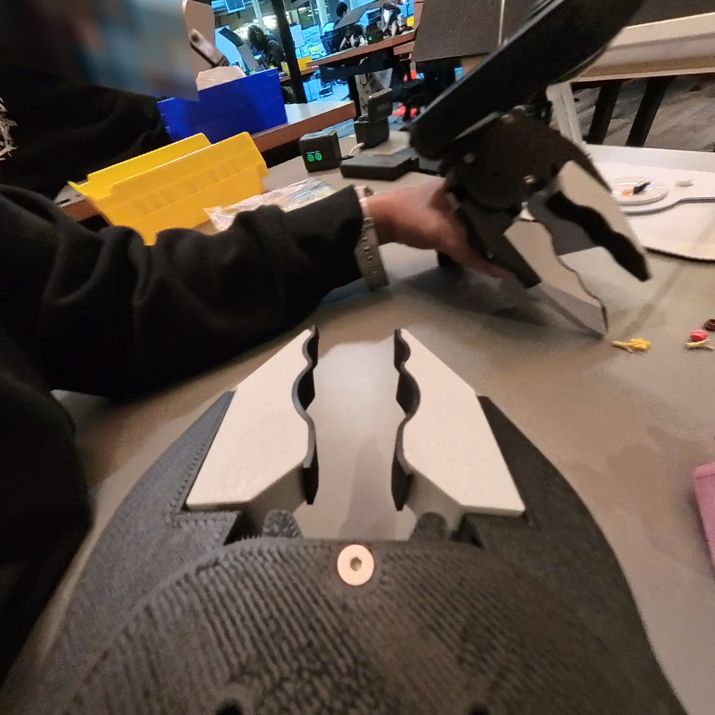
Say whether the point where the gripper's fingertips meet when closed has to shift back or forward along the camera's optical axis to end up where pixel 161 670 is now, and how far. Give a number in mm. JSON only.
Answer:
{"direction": "back", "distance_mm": 113}

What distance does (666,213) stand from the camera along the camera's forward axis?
0.944 ft

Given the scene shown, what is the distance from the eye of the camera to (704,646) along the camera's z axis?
4.36 inches

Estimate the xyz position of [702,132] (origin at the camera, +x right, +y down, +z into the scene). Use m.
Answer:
(2.151, -1.403, 1.872)

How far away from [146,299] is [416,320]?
219mm

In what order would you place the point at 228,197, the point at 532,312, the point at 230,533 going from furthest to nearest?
the point at 228,197 > the point at 532,312 > the point at 230,533

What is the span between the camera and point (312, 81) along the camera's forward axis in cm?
481.2

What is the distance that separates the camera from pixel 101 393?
0.27 m

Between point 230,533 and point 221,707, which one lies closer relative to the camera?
point 221,707

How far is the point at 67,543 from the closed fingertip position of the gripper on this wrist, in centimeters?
22.2

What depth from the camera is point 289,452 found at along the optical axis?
0.07 meters

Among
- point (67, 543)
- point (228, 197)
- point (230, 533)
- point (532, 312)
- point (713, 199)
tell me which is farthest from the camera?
point (228, 197)

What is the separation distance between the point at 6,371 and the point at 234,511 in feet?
0.74

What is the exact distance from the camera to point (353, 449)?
0.635 ft

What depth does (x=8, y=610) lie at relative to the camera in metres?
0.16

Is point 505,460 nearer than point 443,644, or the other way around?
point 443,644

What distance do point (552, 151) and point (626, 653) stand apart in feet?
0.84

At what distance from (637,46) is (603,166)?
226 millimetres

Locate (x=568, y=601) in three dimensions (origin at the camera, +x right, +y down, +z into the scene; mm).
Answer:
(34, 40, 49)

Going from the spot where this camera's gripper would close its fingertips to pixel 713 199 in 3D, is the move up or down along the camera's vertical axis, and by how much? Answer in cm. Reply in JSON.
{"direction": "up", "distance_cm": 13.5}

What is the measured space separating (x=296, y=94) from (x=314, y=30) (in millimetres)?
4662

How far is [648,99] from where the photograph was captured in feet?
4.32

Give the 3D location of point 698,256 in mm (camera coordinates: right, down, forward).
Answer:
(271, -80, 239)

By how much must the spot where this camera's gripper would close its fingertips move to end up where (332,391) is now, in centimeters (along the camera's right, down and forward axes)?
(-1.9, 4.1, 7.8)

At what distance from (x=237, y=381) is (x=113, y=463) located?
0.11 meters

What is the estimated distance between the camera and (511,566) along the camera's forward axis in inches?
1.96

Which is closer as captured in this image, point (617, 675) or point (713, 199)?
point (617, 675)
